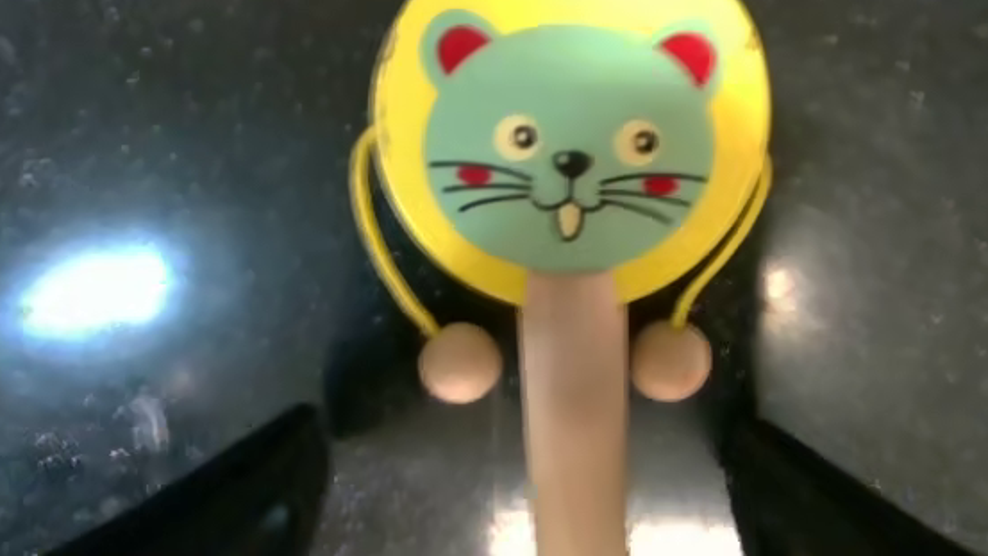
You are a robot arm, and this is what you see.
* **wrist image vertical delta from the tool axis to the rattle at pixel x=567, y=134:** 52 millimetres up.
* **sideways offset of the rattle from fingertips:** 4 millimetres right.
